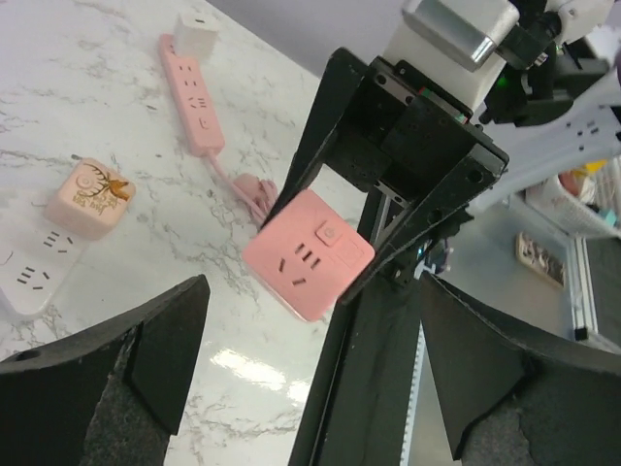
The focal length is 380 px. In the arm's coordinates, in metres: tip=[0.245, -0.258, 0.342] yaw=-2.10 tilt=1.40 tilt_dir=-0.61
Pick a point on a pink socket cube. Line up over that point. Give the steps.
Pink socket cube: at (89, 204)
Spot straight below the gripper: (185, 383)
Gap right in the picture ≈ -0.123 m
Gap up in the picture ≈ 0.140 m
Picture right, in the arm's axes = (cos(yaw), sin(yaw)) = (cos(-2.10), sin(-2.10)) = (-0.505, -0.863)
Picture up, in the arm's axes = (-sin(yaw), cos(yaw)) = (0.863, -0.505)
Move = gap right × picture right + gap up × picture up = -0.123 × (-0.505, -0.863) + 0.140 × (0.863, -0.505) = (0.183, 0.035) m
New position = tip + move = (0.245, -0.258) + (0.183, 0.035) = (0.428, -0.223) m
Length of the move = √(0.183² + 0.035²) = 0.186 m
Lined up to begin with (within 0.02 m)? 0.186 ≥ 0.02, so no
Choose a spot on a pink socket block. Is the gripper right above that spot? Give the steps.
Pink socket block: at (307, 254)
Spot straight below the gripper: (185, 383)
Gap right in the picture ≈ 0.023 m
Gap up in the picture ≈ 0.041 m
Picture right, in the arm's axes = (cos(yaw), sin(yaw)) = (cos(-2.10), sin(-2.10)) = (-0.505, -0.863)
Picture up, in the arm's axes = (-sin(yaw), cos(yaw)) = (0.863, -0.505)
Move = gap right × picture right + gap up × picture up = 0.023 × (-0.505, -0.863) + 0.041 × (0.863, -0.505) = (0.024, -0.041) m
New position = tip + move = (0.245, -0.258) + (0.024, -0.041) = (0.269, -0.299) m
Length of the move = √(0.024² + (-0.041)²) = 0.048 m
Lined up (within 0.02 m)? 0.048 ≥ 0.02, so no
